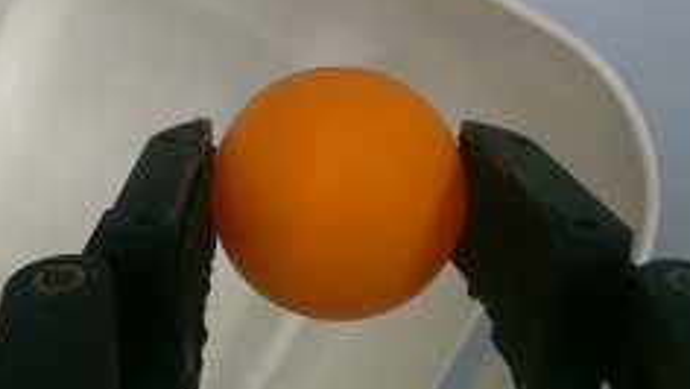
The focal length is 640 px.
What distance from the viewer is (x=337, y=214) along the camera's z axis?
0.076 meters

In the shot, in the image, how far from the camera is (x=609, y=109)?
0.122m

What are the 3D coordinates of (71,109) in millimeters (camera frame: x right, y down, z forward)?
(-121, -37, 267)

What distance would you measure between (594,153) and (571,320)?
2.84 inches

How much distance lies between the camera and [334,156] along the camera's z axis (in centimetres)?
7.8

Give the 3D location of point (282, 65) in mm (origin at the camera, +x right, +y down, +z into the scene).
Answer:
(-27, -54, 260)

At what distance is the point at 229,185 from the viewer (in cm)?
8.4

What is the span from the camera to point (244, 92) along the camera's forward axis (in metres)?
0.263

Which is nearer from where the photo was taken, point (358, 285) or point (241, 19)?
point (358, 285)

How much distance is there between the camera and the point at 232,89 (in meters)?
0.262

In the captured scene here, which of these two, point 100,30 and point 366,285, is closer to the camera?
point 366,285

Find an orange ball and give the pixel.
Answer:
[337, 188]

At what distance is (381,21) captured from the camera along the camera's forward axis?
0.261 metres

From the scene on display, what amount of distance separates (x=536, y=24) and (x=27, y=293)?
9.3 cm

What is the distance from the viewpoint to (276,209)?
0.256ft

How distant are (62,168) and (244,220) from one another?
8.72 inches

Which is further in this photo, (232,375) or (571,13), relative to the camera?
(232,375)
